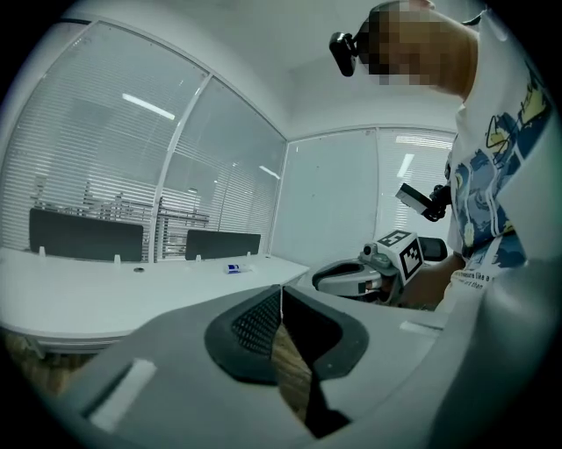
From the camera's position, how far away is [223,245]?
1.124 meters

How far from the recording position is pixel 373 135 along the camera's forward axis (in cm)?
111.6

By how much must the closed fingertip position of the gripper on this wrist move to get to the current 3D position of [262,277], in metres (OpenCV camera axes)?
(-0.142, 0.362, 0.831)

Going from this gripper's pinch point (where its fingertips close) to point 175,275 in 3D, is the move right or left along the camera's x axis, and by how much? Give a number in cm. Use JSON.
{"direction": "left", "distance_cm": 64.3}

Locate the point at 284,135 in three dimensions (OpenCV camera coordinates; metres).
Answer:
(0.055, -1.205, 1.648)

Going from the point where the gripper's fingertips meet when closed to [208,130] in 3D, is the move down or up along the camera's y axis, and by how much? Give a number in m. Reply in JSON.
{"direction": "up", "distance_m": 0.829}

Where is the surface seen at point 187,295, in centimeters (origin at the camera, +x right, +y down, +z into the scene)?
(-45.6, 35.8, 52.1)

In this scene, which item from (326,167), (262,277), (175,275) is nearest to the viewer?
(175,275)

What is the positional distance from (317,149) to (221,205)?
49.26 inches

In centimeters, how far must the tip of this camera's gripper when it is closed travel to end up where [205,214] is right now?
108.6

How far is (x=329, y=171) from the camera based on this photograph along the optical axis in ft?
4.427

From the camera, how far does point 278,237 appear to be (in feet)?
5.199

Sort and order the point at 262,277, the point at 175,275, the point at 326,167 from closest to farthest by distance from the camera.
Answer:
1. the point at 175,275
2. the point at 262,277
3. the point at 326,167

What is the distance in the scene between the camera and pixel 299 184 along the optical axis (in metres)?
1.519

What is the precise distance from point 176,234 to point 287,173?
1364 mm

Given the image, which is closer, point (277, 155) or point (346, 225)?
point (346, 225)

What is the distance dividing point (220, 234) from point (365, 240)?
132.0 centimetres

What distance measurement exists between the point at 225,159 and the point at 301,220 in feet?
3.262

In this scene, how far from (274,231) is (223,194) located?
76.3 centimetres

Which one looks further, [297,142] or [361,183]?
[297,142]

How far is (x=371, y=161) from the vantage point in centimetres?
113.0

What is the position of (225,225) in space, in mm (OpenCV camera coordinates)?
(-508, 34, 1155)

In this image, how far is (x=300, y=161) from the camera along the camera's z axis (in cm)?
154.4

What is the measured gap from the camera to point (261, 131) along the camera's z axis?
1375 mm

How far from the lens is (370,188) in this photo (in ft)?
3.701

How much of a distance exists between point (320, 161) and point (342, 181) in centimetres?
36.8
